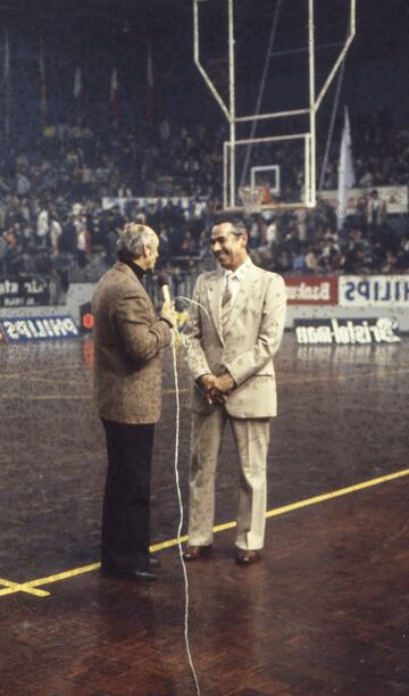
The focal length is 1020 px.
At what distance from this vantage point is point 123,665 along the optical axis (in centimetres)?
455

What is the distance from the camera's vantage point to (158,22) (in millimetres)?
34625

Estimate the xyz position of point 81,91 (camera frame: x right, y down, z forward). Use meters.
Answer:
(-4.42, -9.19, 36.44)

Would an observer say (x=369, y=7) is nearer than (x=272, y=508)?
No

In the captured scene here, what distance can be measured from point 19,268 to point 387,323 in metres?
10.2

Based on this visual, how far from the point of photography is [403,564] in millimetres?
6109

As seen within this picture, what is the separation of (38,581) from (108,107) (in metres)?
33.1

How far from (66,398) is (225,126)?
24.9m

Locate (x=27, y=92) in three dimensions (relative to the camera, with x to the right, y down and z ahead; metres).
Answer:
(-6.01, -8.68, 34.59)

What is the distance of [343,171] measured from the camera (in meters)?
31.5

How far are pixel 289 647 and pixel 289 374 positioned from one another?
38.8 feet

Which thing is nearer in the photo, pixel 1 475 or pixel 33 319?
pixel 1 475

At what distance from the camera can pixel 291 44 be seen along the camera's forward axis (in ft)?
115

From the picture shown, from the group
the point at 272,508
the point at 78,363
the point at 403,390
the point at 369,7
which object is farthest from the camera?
the point at 369,7

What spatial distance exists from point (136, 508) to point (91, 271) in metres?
22.7

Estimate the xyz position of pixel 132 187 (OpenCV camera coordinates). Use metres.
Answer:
(-2.48, -5.53, 34.94)

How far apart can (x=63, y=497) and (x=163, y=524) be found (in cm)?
117

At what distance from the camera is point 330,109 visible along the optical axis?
113ft

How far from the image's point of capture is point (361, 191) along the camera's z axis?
102ft

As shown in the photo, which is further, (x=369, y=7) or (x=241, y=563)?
(x=369, y=7)

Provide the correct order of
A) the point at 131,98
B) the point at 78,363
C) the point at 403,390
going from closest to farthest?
the point at 403,390 < the point at 78,363 < the point at 131,98

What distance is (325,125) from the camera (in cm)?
3431

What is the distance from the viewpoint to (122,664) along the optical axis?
180 inches
